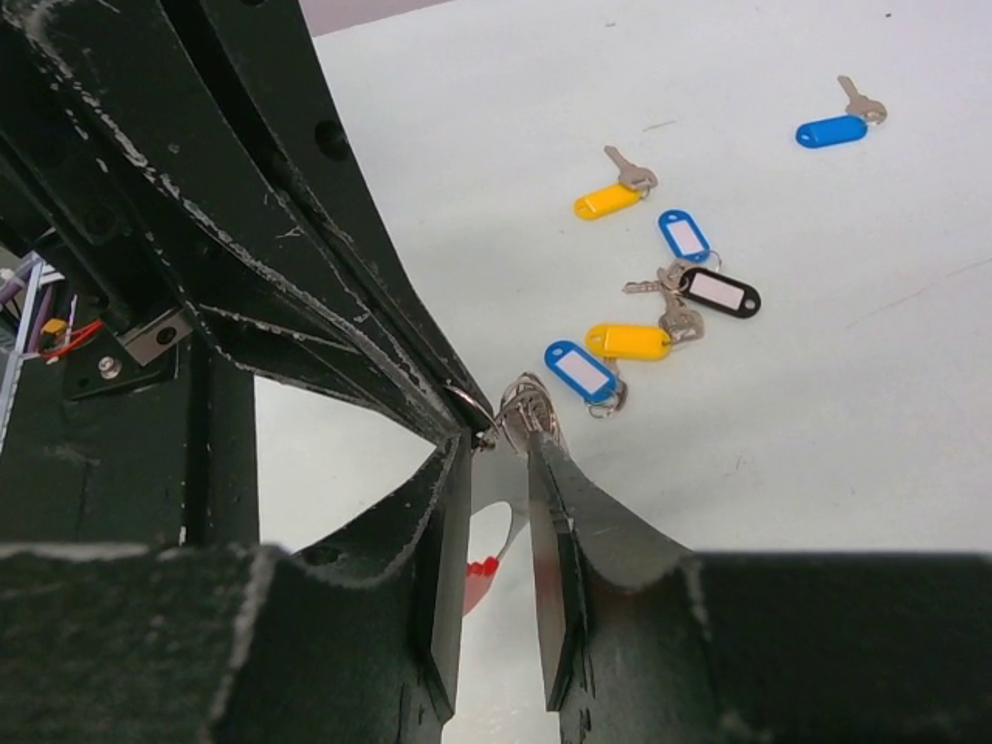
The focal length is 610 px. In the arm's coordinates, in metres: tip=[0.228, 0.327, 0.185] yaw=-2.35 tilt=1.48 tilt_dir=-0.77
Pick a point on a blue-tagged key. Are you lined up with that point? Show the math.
Blue-tagged key: at (580, 371)
Spot straight below the gripper: (540, 605)
Gap right in the image ≈ 0.028 m
Gap up in the image ≈ 0.125 m
Image right, in the arm's axes = (cos(yaw), sin(yaw)) = (cos(-2.35), sin(-2.35)) = (-0.703, -0.711)
Image up, in the arm's axes = (-sin(yaw), cos(yaw)) = (0.711, -0.703)
Move = gap right × image right + gap up × image up = 0.028 × (-0.703, -0.711) + 0.125 × (0.711, -0.703) = (0.069, -0.108) m
New position = tip + move = (0.228, 0.327) + (0.069, -0.108) = (0.297, 0.219) m
Distance to move = √(0.069² + (-0.108)²) = 0.128 m
Lined up (within 0.02 m)? 0.128 ≥ 0.02, so no
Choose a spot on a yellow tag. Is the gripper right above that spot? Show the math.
Yellow tag: at (614, 197)
Spot straight below the gripper: (540, 605)
Gap right in the image ≈ 0.062 m
Gap up in the image ≈ 0.259 m
Image right, in the arm's axes = (cos(yaw), sin(yaw)) = (cos(-2.35), sin(-2.35)) = (-0.703, -0.711)
Image up, in the arm's axes = (-sin(yaw), cos(yaw)) = (0.711, -0.703)
Move = gap right × image right + gap up × image up = 0.062 × (-0.703, -0.711) + 0.259 × (0.711, -0.703) = (0.141, -0.226) m
New position = tip + move = (0.228, 0.327) + (0.141, -0.226) = (0.369, 0.101) m
Distance to move = √(0.141² + (-0.226)²) = 0.266 m
Lined up (within 0.02 m)? 0.266 ≥ 0.02, so no
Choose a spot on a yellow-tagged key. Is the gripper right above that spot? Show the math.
Yellow-tagged key: at (611, 341)
Spot straight below the gripper: (540, 605)
Gap right in the image ≈ 0.048 m
Gap up in the image ≈ 0.143 m
Image right, in the arm's axes = (cos(yaw), sin(yaw)) = (cos(-2.35), sin(-2.35)) = (-0.703, -0.711)
Image up, in the arm's axes = (-sin(yaw), cos(yaw)) = (0.711, -0.703)
Move = gap right × image right + gap up × image up = 0.048 × (-0.703, -0.711) + 0.143 × (0.711, -0.703) = (0.068, -0.135) m
New position = tip + move = (0.228, 0.327) + (0.068, -0.135) = (0.296, 0.192) m
Distance to move = √(0.068² + (-0.135)²) = 0.151 m
Lined up (within 0.02 m)? 0.151 ≥ 0.02, so no
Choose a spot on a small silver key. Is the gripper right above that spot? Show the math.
Small silver key: at (862, 107)
Spot straight below the gripper: (540, 605)
Gap right in the image ≈ 0.245 m
Gap up in the image ≈ 0.327 m
Image right, in the arm's axes = (cos(yaw), sin(yaw)) = (cos(-2.35), sin(-2.35)) = (-0.703, -0.711)
Image up, in the arm's axes = (-sin(yaw), cos(yaw)) = (0.711, -0.703)
Move = gap right × image right + gap up × image up = 0.245 × (-0.703, -0.711) + 0.327 × (0.711, -0.703) = (0.060, -0.404) m
New position = tip + move = (0.228, 0.327) + (0.060, -0.404) = (0.288, -0.077) m
Distance to move = √(0.060² + (-0.404)²) = 0.408 m
Lined up (within 0.02 m)? 0.408 ≥ 0.02, so no
